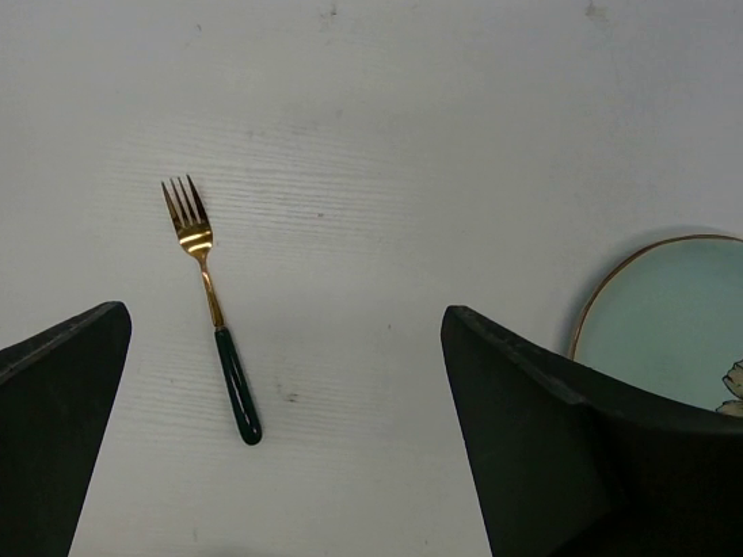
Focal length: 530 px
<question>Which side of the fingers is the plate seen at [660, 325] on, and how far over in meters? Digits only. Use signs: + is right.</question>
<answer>0.266</answer>
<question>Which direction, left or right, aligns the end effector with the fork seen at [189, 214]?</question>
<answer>left</answer>
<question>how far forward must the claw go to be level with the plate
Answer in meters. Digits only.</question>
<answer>0.123</answer>
